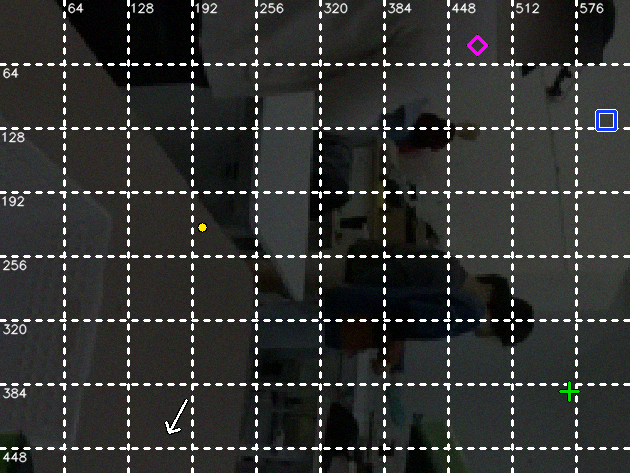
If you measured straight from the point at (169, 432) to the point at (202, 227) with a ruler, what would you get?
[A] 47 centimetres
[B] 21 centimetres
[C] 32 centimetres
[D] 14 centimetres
C
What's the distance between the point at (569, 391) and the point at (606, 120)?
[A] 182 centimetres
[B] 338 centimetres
A
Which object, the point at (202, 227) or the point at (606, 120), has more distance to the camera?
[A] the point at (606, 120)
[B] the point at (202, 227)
A
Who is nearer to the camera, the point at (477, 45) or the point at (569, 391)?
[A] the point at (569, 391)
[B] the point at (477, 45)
B
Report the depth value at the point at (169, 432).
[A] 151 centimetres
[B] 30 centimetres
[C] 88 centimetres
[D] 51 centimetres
C
